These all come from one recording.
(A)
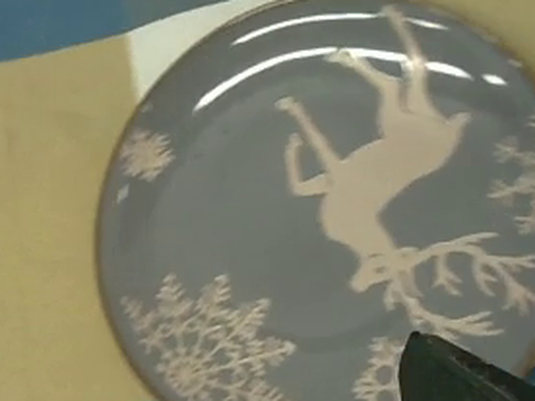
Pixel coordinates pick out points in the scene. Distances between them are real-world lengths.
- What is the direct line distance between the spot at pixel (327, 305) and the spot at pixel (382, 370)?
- Around 37 millimeters.
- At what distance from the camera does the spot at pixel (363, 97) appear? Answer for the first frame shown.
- Its depth is about 356 millimeters.
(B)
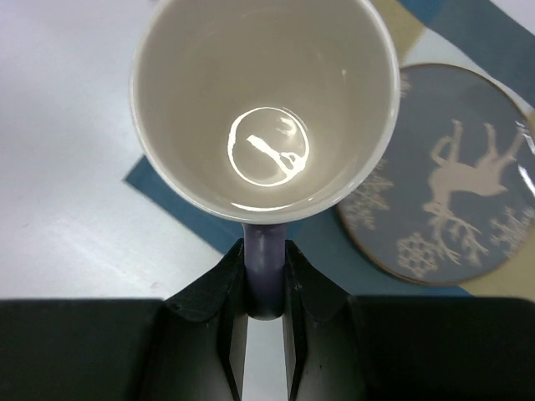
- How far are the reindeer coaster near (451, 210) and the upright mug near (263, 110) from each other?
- About 259 millimeters.
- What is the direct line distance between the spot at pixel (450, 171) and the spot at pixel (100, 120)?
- They're about 341 millimeters apart.
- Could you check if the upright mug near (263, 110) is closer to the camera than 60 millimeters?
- No
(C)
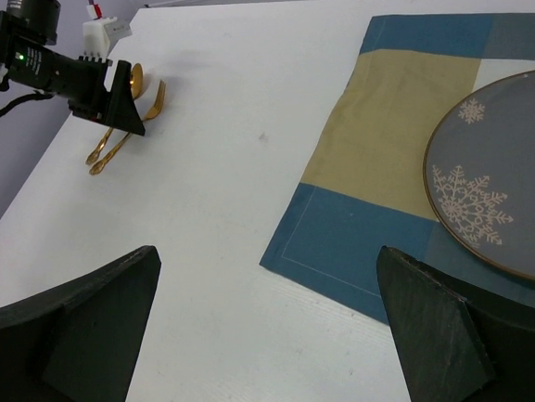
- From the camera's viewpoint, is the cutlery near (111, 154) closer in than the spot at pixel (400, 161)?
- No
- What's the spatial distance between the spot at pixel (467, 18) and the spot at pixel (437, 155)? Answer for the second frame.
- I'd say 147 millimeters.
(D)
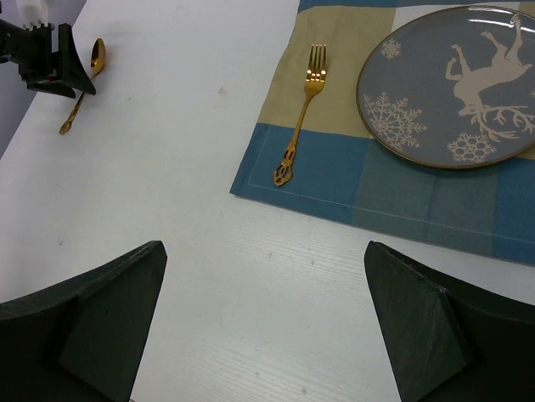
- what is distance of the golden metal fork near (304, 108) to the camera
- The camera is 448 millimeters from the golden metal fork near (304, 108).
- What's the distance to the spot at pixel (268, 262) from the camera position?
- I'd estimate 398 millimeters.
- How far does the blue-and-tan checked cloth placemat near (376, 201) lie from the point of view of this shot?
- I'd say 375 millimeters.
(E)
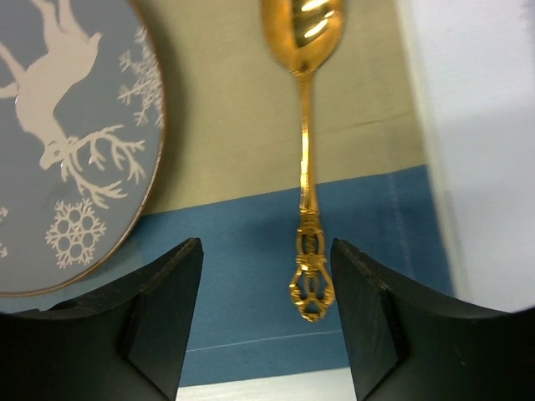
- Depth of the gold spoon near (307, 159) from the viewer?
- That's 182 millimeters.
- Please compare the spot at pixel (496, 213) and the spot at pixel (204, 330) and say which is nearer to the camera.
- The closer one is the spot at pixel (496, 213).
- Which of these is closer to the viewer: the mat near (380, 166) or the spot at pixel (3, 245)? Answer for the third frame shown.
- Closer: the mat near (380, 166)
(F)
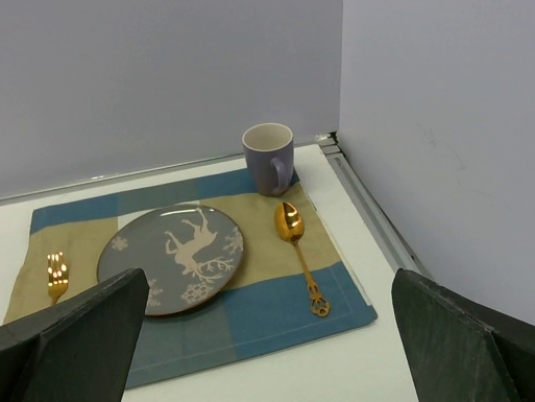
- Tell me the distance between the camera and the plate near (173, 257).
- Around 600 millimeters.
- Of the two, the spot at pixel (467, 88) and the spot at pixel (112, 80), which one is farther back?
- That's the spot at pixel (112, 80).
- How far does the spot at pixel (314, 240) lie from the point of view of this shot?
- I'd say 608 millimeters.
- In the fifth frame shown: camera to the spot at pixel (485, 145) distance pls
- It's about 171 millimeters away.
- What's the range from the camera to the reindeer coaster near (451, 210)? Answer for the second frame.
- Its depth is about 321 millimeters.
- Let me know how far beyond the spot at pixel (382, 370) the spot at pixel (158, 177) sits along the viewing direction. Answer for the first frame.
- Roughly 53 millimeters.
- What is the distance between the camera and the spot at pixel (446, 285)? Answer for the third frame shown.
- I'd estimate 97 millimeters.
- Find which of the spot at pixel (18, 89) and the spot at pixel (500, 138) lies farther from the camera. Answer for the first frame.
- The spot at pixel (18, 89) lies farther out.
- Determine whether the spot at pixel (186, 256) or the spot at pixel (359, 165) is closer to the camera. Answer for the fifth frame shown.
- Pretty sure it's the spot at pixel (186, 256).
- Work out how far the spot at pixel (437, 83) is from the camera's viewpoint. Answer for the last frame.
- Roughly 493 millimeters from the viewpoint.
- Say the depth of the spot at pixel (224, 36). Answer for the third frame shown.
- Depth: 630 millimeters.
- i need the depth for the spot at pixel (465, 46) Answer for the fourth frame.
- About 392 millimeters.
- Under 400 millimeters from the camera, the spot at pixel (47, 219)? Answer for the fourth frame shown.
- No
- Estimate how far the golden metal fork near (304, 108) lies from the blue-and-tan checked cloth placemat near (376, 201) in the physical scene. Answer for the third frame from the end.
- Roughly 162 millimeters.
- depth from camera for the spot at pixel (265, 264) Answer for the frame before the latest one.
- Looks like 191 millimeters.
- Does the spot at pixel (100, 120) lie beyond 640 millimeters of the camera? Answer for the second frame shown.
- No
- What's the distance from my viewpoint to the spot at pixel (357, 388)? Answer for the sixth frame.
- About 434 millimeters.
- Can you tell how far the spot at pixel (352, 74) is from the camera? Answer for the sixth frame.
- Roughly 729 millimeters.
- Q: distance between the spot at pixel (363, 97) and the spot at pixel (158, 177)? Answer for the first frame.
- Close to 104 millimeters.
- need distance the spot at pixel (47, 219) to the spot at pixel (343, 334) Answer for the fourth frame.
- My estimate is 517 millimeters.
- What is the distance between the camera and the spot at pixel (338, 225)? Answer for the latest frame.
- The camera is 632 millimeters from the spot at pixel (338, 225).
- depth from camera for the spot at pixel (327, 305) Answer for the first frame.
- The spot at pixel (327, 305) sits about 338 millimeters away.
